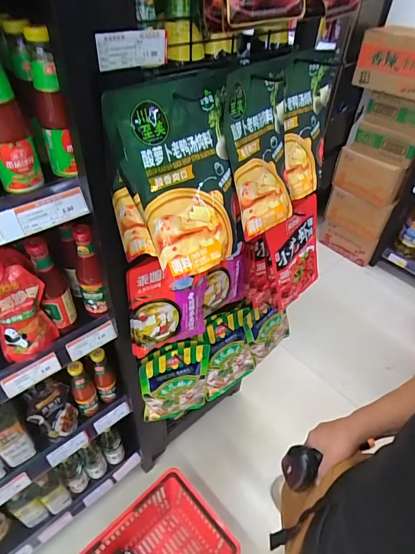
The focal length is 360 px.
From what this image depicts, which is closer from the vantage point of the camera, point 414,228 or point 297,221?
point 297,221

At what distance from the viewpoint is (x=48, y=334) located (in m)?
0.65

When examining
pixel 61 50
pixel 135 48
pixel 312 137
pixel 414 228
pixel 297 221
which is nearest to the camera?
pixel 61 50

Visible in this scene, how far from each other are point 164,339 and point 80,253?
26.1cm

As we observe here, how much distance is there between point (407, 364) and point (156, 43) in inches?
61.11

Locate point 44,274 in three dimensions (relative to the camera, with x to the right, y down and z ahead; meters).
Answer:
(-0.274, -0.004, 0.605)

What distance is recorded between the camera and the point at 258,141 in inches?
22.94

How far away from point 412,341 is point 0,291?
1.68 meters

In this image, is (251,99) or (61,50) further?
(251,99)

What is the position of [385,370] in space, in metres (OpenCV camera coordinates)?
(0.749, 0.390, 1.510)

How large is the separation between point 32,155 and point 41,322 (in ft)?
0.98

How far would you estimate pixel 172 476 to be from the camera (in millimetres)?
1063

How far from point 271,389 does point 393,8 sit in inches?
58.24

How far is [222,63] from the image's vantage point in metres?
0.54

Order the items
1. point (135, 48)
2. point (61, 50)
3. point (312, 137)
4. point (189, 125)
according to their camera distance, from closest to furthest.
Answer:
point (61, 50) → point (135, 48) → point (189, 125) → point (312, 137)

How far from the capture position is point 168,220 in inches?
19.86

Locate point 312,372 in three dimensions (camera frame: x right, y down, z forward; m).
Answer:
(0.455, 0.414, 1.560)

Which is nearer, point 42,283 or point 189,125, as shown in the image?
point 189,125

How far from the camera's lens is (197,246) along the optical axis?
20.94 inches

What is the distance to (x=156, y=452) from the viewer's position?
49.26 inches

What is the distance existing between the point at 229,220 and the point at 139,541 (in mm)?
1052

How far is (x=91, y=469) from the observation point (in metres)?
1.04

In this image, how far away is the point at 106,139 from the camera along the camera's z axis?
46.2cm
